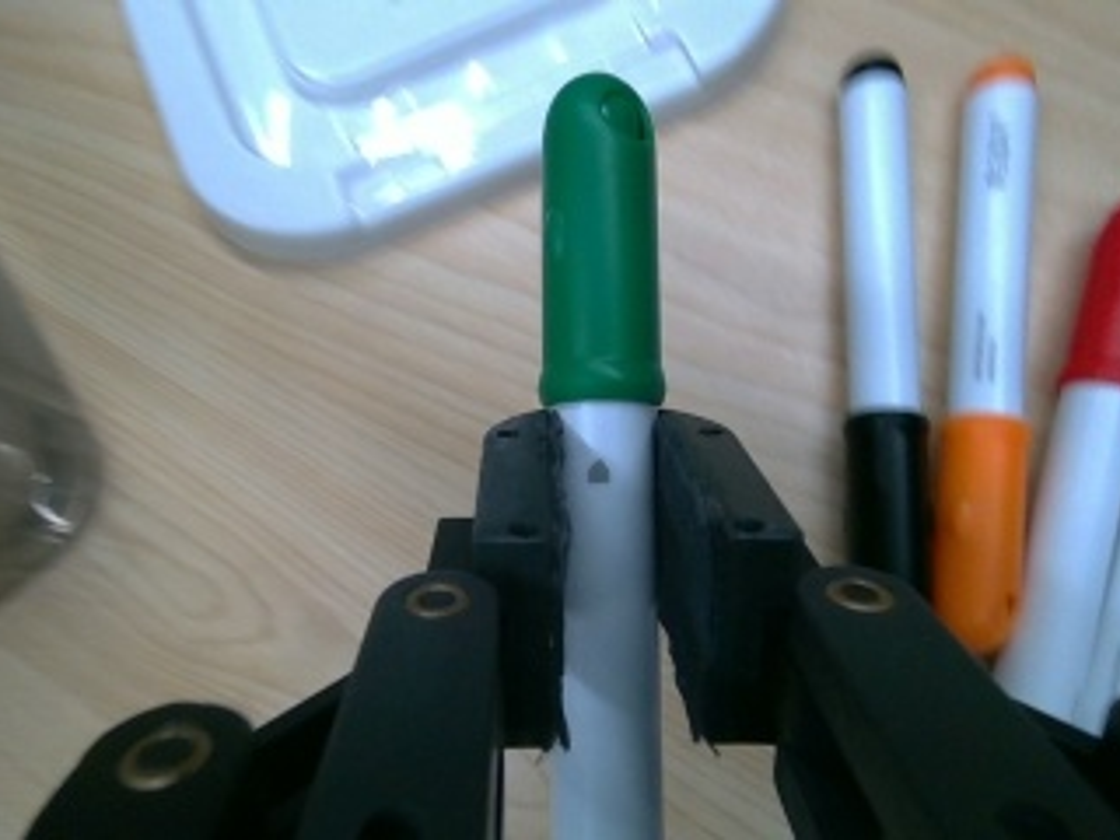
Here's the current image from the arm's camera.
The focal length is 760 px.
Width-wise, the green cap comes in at 1.6cm.
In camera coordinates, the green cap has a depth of 10.4cm.
